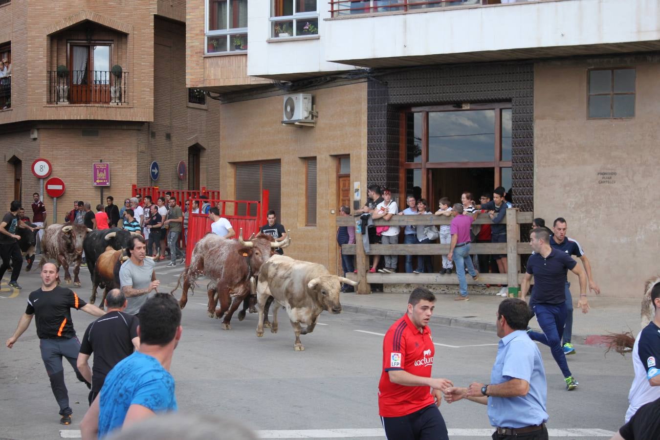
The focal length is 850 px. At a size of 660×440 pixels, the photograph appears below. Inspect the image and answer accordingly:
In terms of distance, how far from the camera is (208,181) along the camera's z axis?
122 feet

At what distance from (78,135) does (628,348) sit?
2875cm

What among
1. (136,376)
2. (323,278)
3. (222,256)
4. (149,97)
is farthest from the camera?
(149,97)

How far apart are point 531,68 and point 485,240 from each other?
3823mm

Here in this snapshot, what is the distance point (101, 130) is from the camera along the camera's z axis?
3344 centimetres

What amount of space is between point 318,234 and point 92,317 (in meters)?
7.81

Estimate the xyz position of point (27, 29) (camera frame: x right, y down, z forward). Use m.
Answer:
(-11.85, -7.47, 33.41)

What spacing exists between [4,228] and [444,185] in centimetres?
1032

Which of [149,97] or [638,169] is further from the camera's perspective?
[149,97]

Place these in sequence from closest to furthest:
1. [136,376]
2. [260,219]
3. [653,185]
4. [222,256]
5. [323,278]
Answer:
1. [136,376]
2. [323,278]
3. [222,256]
4. [653,185]
5. [260,219]

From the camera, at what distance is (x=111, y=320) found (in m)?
7.45

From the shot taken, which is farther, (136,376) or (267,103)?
(267,103)

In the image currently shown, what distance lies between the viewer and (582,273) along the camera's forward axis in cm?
1052

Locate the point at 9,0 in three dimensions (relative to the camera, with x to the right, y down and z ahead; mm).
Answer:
(-13120, -8977, 34969)

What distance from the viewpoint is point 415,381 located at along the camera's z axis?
19.2 feet

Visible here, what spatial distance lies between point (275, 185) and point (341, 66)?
4.51m

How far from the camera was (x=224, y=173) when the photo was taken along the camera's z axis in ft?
83.0

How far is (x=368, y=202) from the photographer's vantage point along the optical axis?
19.2 metres

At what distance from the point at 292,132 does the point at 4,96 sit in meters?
18.2

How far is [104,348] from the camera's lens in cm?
737

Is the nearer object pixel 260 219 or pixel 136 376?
pixel 136 376

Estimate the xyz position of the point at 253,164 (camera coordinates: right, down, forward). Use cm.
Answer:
(-221, -161, 2455)

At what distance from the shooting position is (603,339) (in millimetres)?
12852
